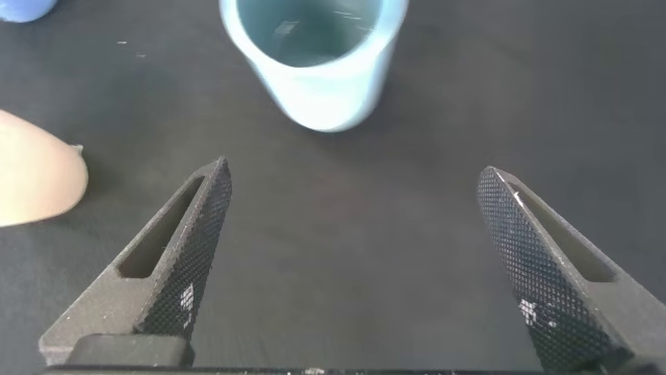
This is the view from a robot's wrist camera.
Prompt: what is distance of the teal-green cup at x=311, y=57 to the camera
(1) 148 mm (2) 366 mm (3) 577 mm (4) 233 mm
Response: (4)

Prompt: please estimate depth for the spot at pixel x=460, y=322
(1) 1362 mm (2) 216 mm (3) 737 mm (4) 399 mm
Response: (2)

Prompt: Which lies at the greater depth: the spot at pixel x=617, y=23 or the spot at pixel x=599, y=314?
(1) the spot at pixel x=599, y=314 (2) the spot at pixel x=617, y=23
Response: (2)

